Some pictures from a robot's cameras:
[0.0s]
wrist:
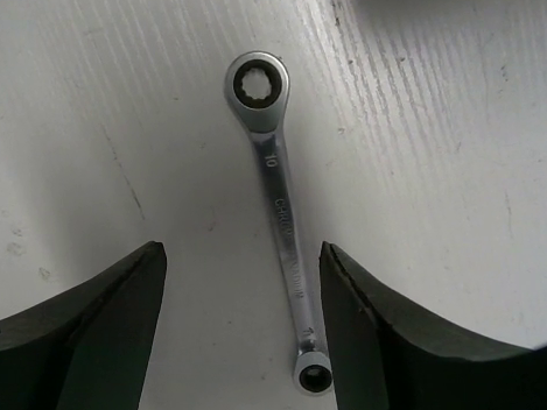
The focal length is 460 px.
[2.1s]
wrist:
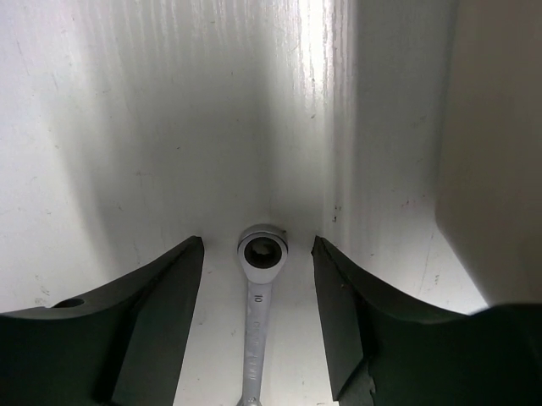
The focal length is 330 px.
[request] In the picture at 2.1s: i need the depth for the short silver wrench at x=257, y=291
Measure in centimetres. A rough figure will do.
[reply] Looks like 16 cm.
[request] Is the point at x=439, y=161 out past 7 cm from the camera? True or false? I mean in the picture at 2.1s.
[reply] True
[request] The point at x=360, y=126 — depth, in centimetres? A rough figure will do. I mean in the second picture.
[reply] Around 13 cm.
